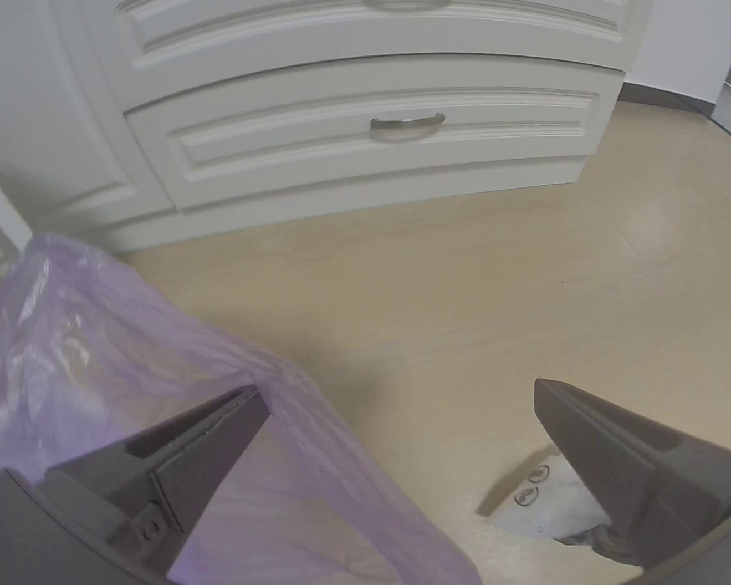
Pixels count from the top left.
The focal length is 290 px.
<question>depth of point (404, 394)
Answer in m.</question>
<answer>0.337</answer>
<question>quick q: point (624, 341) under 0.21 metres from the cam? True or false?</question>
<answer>false</answer>
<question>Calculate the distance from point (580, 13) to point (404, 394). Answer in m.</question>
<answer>0.561</answer>
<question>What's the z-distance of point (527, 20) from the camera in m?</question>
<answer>0.227</answer>
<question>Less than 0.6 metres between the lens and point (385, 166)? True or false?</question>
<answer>true</answer>
